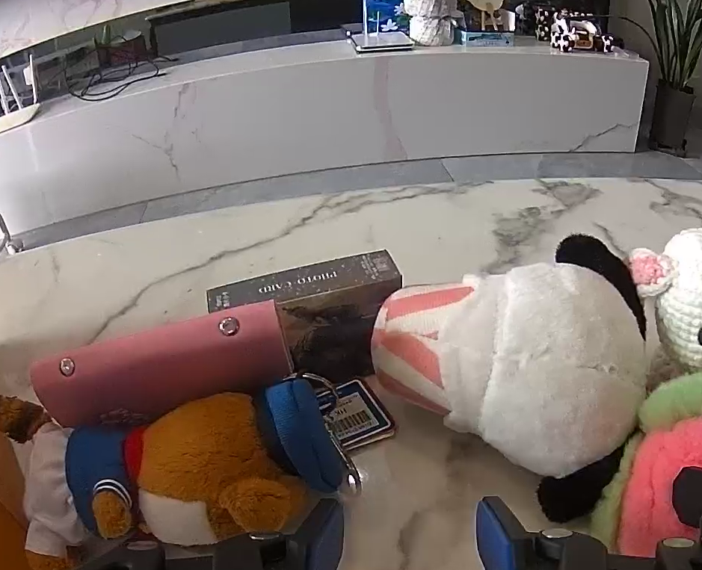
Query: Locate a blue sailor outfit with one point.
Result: (94,462)
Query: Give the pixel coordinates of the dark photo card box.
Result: (328,309)
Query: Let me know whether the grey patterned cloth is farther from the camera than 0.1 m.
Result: Not visible.
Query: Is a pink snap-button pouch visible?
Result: Yes.
